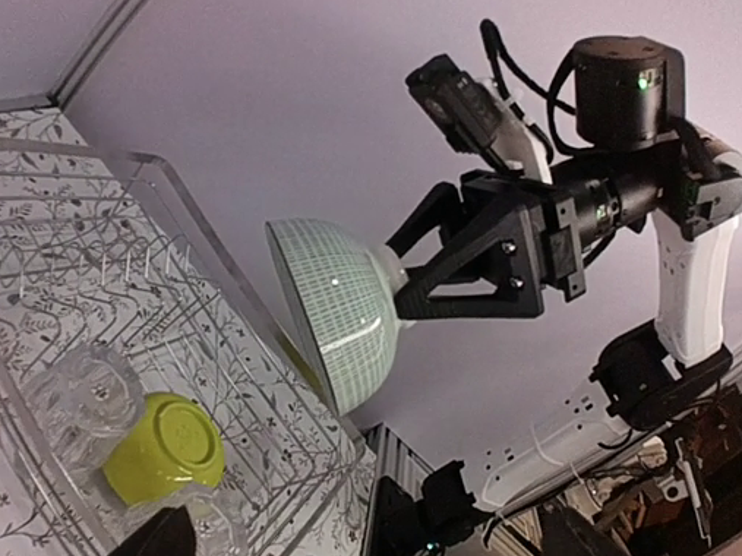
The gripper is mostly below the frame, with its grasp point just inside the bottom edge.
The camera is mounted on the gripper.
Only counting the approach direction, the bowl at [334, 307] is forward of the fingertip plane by 5 in.
